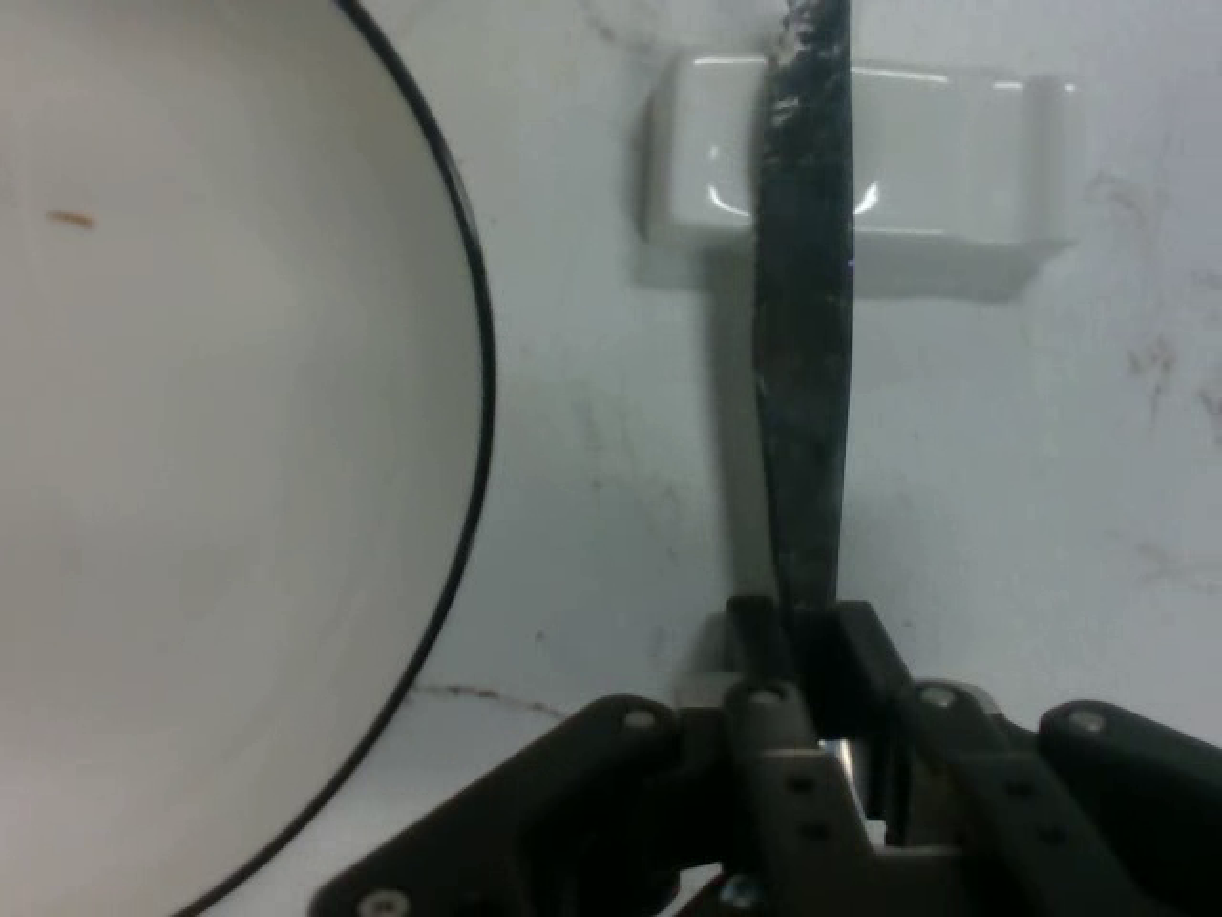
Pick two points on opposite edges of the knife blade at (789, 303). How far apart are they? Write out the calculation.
Physical size ≈ 1.6 cm
Edge pixels: (753, 303), (852, 303)
Apparent size = 852 - 753 = 99 px
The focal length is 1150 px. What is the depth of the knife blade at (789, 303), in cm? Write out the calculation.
Depth = focal length × physical size / apparent size = 1150 × 1.6 / 99 = 18.6 cm
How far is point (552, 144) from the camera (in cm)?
20.6
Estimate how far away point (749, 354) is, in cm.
20.7
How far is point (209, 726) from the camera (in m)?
0.192
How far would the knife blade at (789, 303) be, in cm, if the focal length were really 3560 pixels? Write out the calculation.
Depth = focal length × physical size / apparent size = 3560 × 1.6 / 99 = 57.5 cm
